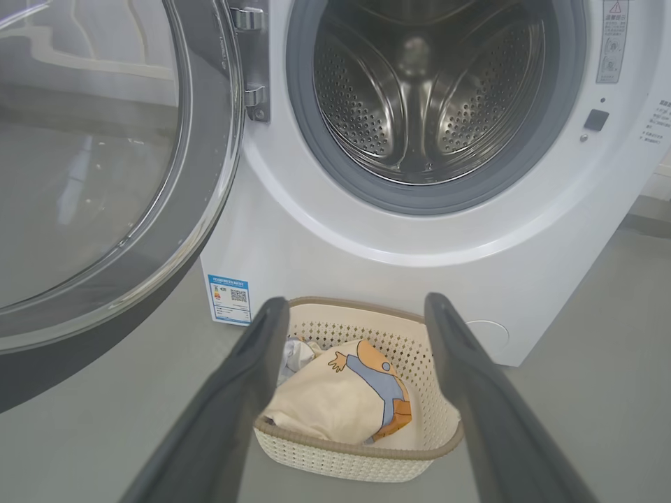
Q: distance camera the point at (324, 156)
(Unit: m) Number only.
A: 0.432
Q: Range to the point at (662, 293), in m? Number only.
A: 0.869
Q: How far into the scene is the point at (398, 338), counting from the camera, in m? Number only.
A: 0.544
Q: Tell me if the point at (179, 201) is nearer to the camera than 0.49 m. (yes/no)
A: yes
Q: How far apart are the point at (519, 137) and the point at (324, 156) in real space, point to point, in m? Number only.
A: 0.239
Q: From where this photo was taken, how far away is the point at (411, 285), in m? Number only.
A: 0.512
